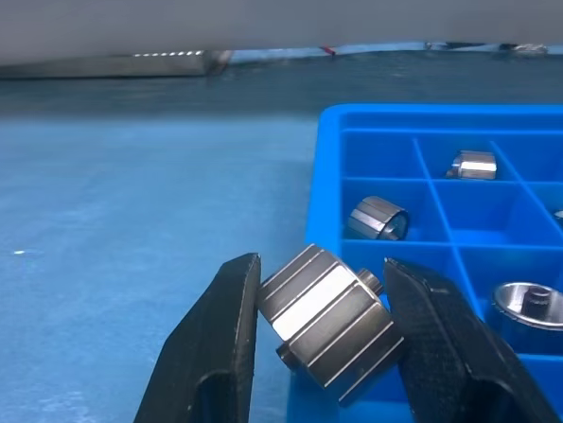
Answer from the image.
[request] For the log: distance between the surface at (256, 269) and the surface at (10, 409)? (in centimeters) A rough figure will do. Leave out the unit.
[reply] 13
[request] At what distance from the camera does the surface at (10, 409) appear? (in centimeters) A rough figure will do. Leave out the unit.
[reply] 15
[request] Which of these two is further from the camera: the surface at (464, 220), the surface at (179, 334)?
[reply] surface at (464, 220)
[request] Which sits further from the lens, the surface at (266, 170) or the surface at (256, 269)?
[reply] surface at (266, 170)
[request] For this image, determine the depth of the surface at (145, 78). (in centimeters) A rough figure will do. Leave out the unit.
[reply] 53
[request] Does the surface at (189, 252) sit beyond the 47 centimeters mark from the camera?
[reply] no
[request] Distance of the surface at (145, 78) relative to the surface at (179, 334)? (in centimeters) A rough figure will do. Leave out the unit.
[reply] 53
